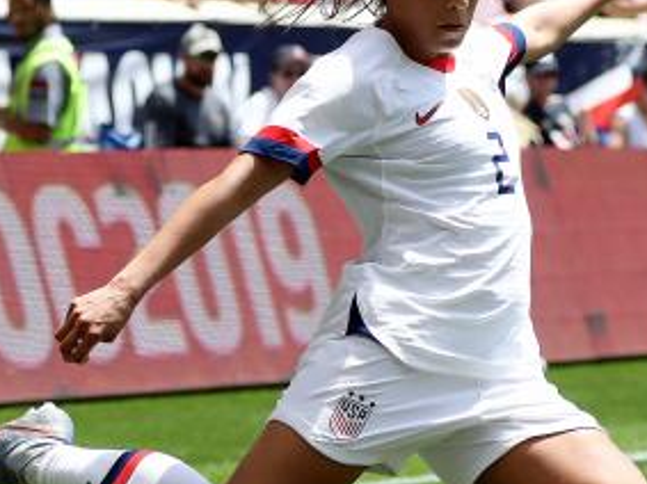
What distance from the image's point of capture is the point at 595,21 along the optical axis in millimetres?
19891

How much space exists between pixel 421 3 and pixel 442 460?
3.18 feet

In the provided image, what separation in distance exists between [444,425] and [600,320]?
444 inches

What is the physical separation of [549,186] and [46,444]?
1048cm

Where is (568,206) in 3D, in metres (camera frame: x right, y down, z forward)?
(1.50, -0.22, 16.86)

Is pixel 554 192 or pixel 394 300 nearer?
pixel 394 300

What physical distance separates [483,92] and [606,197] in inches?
447

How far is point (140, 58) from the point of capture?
668 inches

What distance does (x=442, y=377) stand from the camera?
568 cm

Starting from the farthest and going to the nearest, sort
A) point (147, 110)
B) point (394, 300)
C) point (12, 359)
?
point (147, 110) → point (12, 359) → point (394, 300)

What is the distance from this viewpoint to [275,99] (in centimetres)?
1698

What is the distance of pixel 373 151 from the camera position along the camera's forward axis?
19.0ft

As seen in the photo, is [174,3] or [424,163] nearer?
[424,163]

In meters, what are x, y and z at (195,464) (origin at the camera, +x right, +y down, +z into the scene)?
(-0.55, 0.95, 11.78)

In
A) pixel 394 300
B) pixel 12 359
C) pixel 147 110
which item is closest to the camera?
pixel 394 300

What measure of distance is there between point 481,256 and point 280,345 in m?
9.46

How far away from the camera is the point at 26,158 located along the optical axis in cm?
1447

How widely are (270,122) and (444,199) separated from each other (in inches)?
15.7

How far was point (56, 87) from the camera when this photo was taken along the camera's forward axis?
50.7 feet

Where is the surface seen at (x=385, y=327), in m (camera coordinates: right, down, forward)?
(0.13, 0.18, 5.70)

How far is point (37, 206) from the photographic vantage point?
14372 mm

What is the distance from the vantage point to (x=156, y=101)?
16.4 metres
